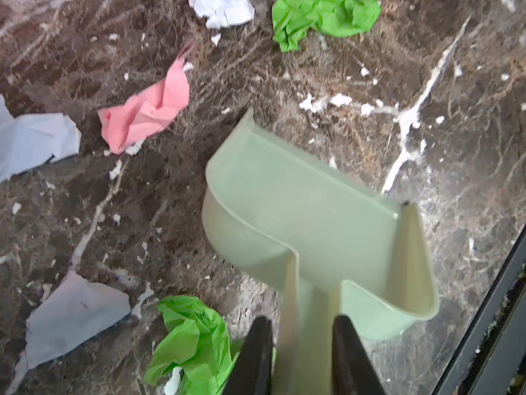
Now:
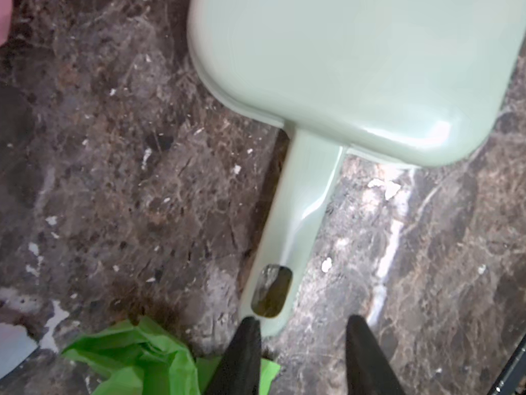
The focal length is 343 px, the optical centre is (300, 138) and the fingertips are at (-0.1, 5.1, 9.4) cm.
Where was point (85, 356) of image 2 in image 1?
[169, 309]
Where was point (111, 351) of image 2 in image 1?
[181, 311]
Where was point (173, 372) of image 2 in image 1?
[214, 338]
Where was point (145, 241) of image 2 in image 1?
[208, 251]
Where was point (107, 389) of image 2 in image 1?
[179, 331]
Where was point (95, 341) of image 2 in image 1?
[173, 302]
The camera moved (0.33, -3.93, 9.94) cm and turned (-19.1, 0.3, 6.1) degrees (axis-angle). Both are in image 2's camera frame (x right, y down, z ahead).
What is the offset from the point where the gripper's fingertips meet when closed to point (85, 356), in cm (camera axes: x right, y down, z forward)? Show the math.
Match in image 1: (169, 309)
Lens distortion: small
Without the rotation = (169, 309) rotated by (19.1, -0.3, -6.1) degrees = (192, 194)
Disparity in y = 194 − 356 = -162 px
Pixels from centre = 194 − 138 = 56 px
Depth = (focal length × move down − pixels from centre × move ahead) / disparity = (343 × (-3.93) − 56 × 9.94) / (-162) = (-1347.99 − 556.64) / (-162) = -1904.63 / (-162) = 11.8 cm
Right of the camera ≈ -7.4 cm
Down from the camera ≈ 7.0 cm
From the fingertips = (right, down, depth) − fingertips = (-7.4, 7.0, 11.8) − (-0.1, 5.1, 9.4) = (-7.3, 1.9, 2.4) cm
If I closed now, would that point be between the fingertips? no
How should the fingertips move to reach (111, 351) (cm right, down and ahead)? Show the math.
Match in image 1: (181, 311)
Lens distortion: small
Without the rotation = (181, 311) rotated by (19.1, -0.3, -6.1) degrees = (203, 195)
Disparity in y = 195 − 351 = -156 px
Pixels from centre = 195 − 138 = 57 px
Depth = (focal length × move down − pixels from centre × move ahead) / disparity = (343 × (-3.93) − 57 × 9.94) / (-156) = (-1347.99 − 566.58) / (-156) = -1914.57 / (-156) = 12.3 cm
Right of the camera ≈ -6.8 cm
Down from the camera ≈ 7.1 cm
From the fingertips = (right, down, depth) − fingertips = (-6.8, 7.1, 12.3) − (-0.1, 5.1, 9.4) = (-6.7, 2.0, 2.9) cm
If I closed now, would that point be between the fingertips? no
